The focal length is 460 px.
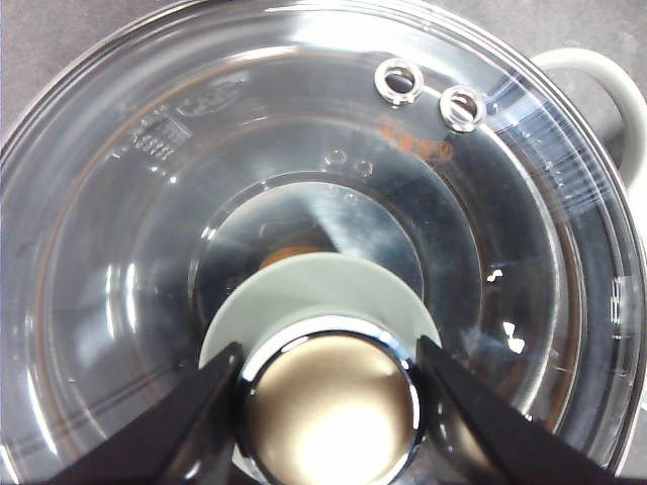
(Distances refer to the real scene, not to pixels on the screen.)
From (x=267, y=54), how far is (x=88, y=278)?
118mm

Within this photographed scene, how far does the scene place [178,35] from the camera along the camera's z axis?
5.87 inches

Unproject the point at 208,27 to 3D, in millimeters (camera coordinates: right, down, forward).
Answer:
(-42, -70, 151)

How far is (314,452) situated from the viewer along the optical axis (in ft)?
0.340

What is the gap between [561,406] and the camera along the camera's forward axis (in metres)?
0.189

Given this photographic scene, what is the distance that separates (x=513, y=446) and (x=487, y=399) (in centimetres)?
1.6

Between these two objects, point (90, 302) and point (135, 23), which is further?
point (90, 302)

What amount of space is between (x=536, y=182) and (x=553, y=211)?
0.55 inches

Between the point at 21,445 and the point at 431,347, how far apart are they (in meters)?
0.150

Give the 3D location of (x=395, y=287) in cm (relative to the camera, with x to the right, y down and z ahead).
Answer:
(1.7, 1.3, 13.2)

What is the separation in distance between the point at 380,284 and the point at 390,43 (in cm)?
8.5

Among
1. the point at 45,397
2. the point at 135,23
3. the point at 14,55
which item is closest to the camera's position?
the point at 135,23

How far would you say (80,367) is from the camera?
0.622 feet

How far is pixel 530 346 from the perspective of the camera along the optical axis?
212 millimetres

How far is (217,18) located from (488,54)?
90 mm

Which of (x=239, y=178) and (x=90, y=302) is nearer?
(x=90, y=302)

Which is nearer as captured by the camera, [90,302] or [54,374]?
[54,374]

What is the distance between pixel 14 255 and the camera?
158 millimetres

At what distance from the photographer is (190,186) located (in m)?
0.228

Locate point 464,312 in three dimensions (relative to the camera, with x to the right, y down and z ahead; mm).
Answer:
(72, 40, 257)

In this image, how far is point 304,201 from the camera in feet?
0.851

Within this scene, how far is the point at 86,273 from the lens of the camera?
19.2 cm

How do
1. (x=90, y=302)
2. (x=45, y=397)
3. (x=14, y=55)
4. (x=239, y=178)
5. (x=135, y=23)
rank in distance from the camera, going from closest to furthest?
(x=135, y=23)
(x=45, y=397)
(x=90, y=302)
(x=239, y=178)
(x=14, y=55)
